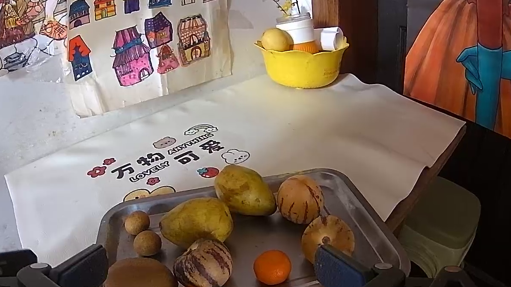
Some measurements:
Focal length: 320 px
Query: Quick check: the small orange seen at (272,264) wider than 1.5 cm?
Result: Yes
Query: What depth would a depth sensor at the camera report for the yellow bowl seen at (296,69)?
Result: 61.4 cm
